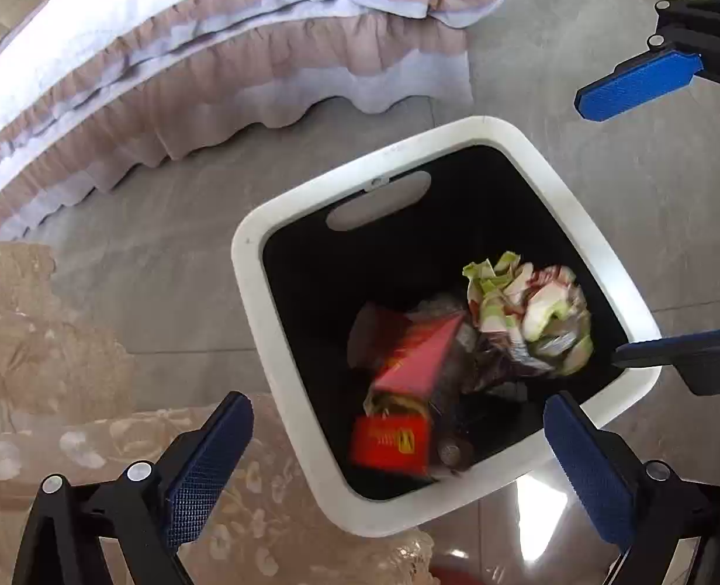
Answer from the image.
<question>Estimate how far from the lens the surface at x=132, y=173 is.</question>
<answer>about 75.0 cm</answer>
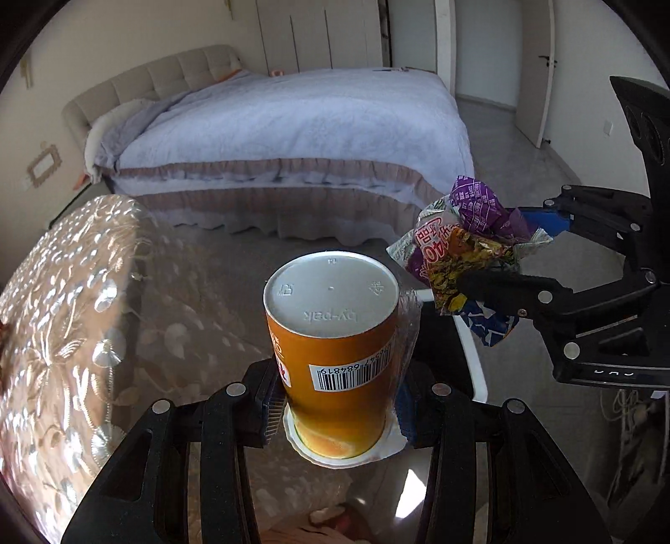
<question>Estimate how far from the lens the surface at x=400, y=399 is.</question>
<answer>about 7.8 cm</answer>
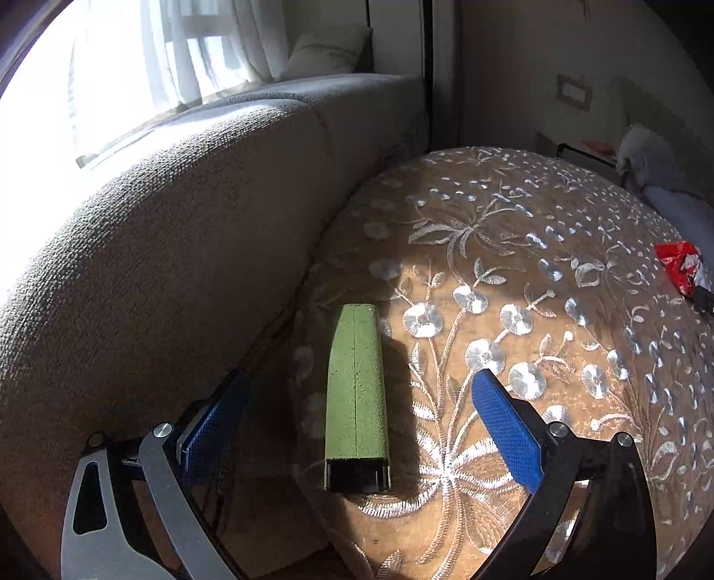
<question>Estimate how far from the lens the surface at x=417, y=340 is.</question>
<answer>about 15.5 cm</answer>
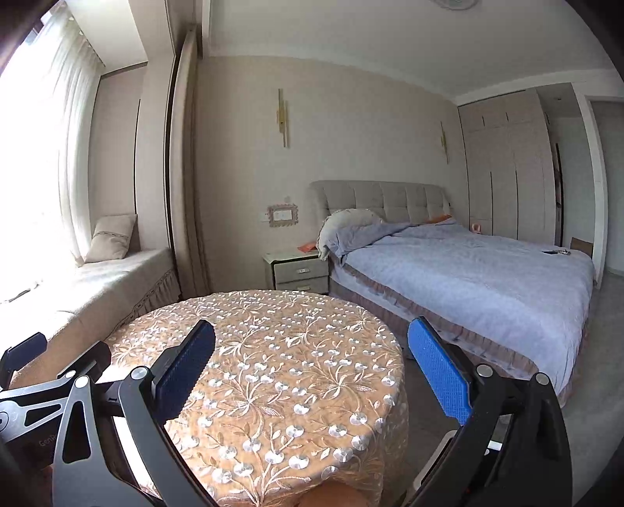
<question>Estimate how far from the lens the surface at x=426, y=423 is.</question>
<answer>about 72.1 cm</answer>
